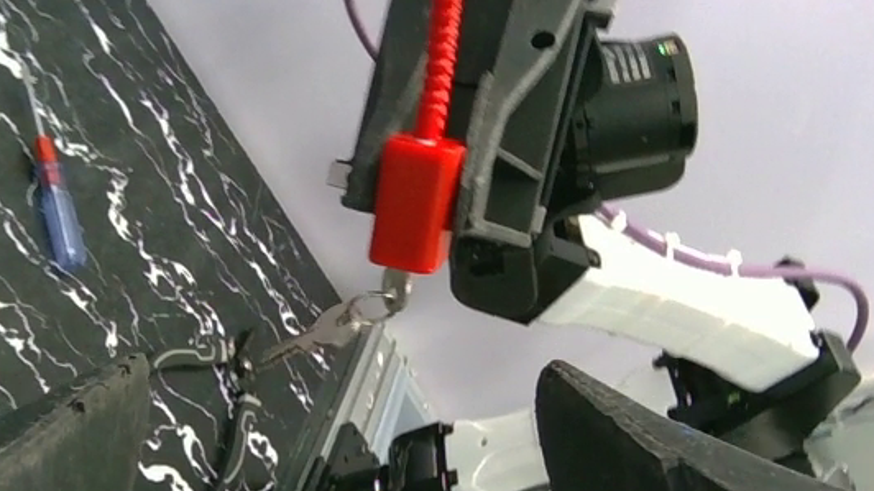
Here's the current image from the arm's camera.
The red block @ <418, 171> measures 2 centimeters across.
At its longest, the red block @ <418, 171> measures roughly 3 centimeters.
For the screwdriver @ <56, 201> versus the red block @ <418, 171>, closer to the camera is the red block.
